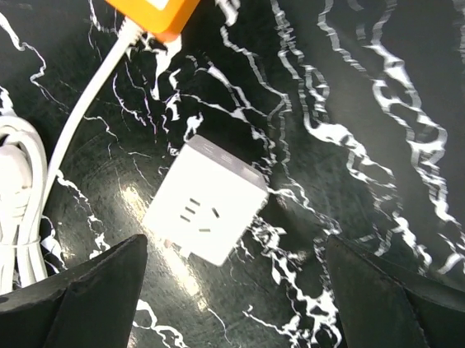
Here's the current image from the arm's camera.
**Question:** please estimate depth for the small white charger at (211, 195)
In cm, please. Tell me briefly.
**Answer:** Looks like 19.6 centimeters.

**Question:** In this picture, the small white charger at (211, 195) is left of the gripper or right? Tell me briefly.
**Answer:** I'm going with left.

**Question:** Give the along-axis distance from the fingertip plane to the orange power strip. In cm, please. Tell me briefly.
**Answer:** About 12.5 centimeters, forward only.

